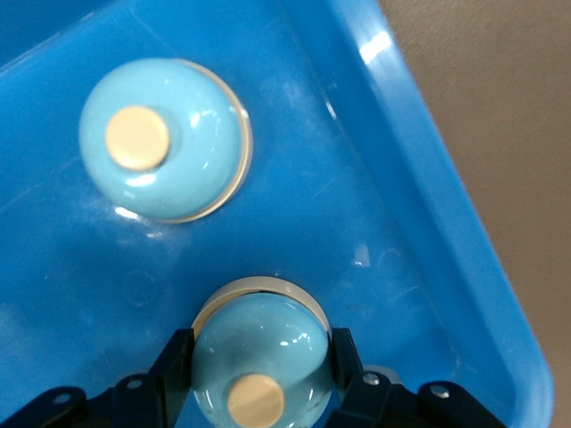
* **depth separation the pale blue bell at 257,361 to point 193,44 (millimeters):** 22
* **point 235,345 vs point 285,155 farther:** point 285,155
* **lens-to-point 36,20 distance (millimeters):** 139
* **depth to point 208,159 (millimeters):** 124
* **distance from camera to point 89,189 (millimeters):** 159
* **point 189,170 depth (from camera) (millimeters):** 122
